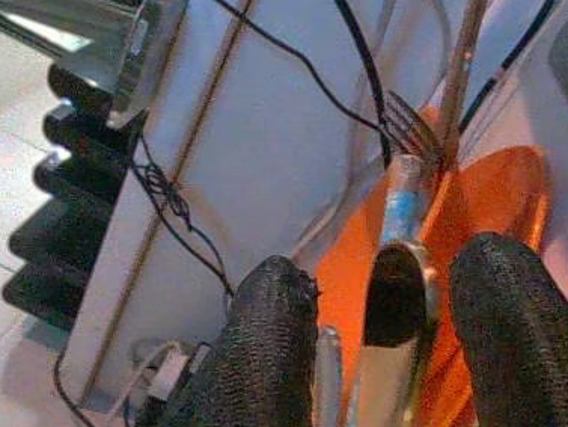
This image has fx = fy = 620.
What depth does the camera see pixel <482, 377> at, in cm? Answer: 8.2 cm
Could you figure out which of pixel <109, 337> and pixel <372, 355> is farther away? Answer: Pixel <109, 337>
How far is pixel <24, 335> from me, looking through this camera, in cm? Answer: 80.3 cm
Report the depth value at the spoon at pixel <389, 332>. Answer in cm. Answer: 9.9 cm
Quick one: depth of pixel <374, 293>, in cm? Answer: 10.4 cm
